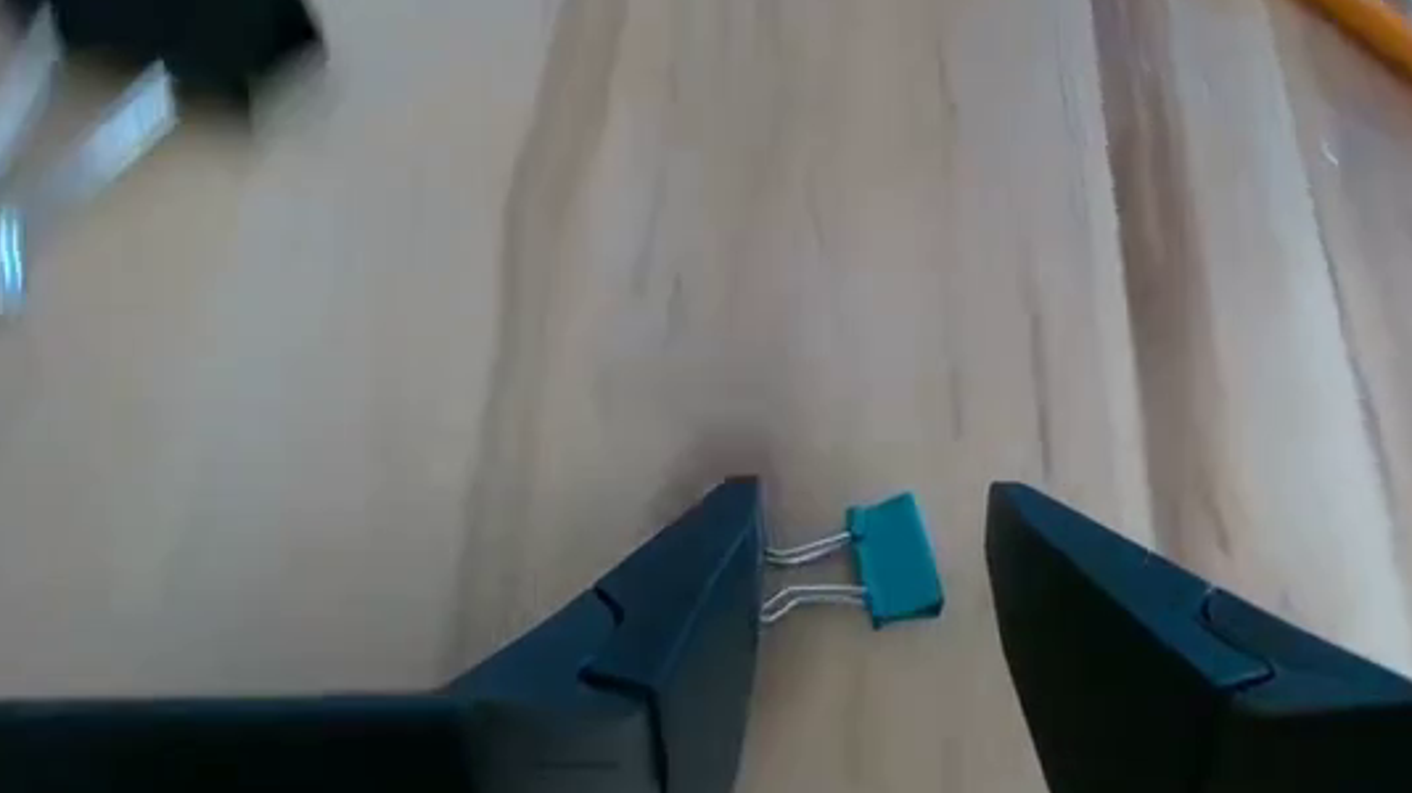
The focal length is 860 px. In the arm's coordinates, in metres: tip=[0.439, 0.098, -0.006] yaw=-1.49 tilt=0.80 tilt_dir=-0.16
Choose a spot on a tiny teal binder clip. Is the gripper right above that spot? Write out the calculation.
Tiny teal binder clip: pixel (887, 561)
Where the gripper would land: (883, 516)
Gap right in the picture ~ 0.001 m
Gap up in the picture ~ -0.005 m
Picture right, in the arm's axes = (cos(yaw), sin(yaw)) = (cos(-1.49), sin(-1.49)) = (0.081, -0.997)
Picture up, in the arm's axes = (-sin(yaw), cos(yaw)) = (0.997, 0.081)
Move = gap right * picture right + gap up * picture up = 0.001 * (0.081, -0.997) + (-0.005) * (0.997, 0.081) = (-0.005, -0.001) m
New position = tip + move = (0.439, 0.098) + (-0.005, -0.001) = (0.434, 0.097) m
Distance to move = sqrt((-0.005)**2 + (-0.001)**2) = 0.005 m
Lined up (within 0.02 m)? 0.005 < 0.02, so yes
